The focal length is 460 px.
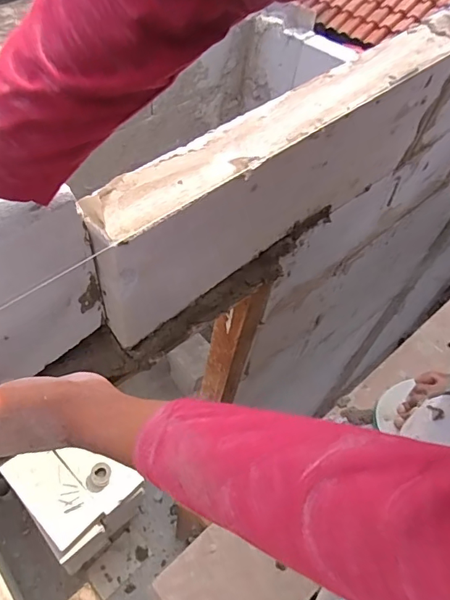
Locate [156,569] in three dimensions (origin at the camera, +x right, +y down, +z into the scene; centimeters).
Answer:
(-34.2, 126.9, 217.3)

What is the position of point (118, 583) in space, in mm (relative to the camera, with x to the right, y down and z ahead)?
(-508, 1308, 2106)

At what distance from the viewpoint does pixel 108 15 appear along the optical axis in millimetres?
249

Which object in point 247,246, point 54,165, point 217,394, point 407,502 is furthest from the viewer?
point 217,394

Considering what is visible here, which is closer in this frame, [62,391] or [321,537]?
[321,537]

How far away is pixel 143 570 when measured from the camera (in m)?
2.149

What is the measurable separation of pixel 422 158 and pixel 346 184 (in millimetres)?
266

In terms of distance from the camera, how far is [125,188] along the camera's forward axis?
0.441 meters

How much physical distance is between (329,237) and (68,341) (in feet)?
1.629

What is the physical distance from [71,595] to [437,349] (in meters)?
2.079

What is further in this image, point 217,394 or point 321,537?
point 217,394

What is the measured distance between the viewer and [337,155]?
61.1 centimetres

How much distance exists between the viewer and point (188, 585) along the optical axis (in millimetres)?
483

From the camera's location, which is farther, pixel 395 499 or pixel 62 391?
pixel 62 391

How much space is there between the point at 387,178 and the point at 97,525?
1626mm

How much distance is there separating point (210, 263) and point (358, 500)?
373 millimetres

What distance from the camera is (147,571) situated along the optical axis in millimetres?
2148

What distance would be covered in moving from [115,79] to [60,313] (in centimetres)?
25.1

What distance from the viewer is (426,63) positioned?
64.1 centimetres

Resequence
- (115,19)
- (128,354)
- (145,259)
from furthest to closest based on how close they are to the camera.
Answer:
(128,354) → (145,259) → (115,19)

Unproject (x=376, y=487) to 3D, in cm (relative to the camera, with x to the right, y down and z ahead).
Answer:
(6.6, 8.5, 22.5)

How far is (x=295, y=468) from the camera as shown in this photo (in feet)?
0.796

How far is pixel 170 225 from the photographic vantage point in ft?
1.430
